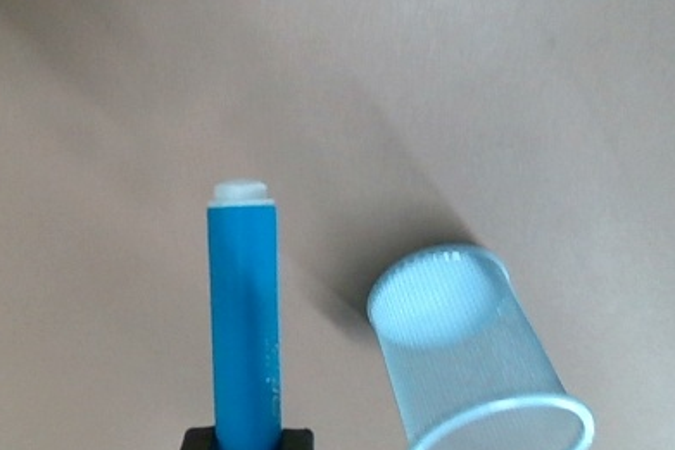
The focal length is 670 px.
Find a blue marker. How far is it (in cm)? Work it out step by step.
Location: (240, 211)
Edges: (215, 407), (279, 404)
Size in pixels = √((279 - 215)² + (407 - 404)²) = 64 px
Real size ≈ 1.4 cm
Distance from the camera = focal length · real size / size in pixels = 670 · 1.4 / 64 = 14.7 cm
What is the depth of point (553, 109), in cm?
29.8
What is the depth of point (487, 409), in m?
0.281
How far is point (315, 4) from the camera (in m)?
0.254
